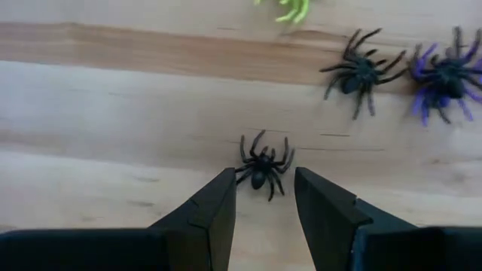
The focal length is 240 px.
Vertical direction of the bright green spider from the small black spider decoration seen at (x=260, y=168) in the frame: up
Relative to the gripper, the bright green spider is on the right.
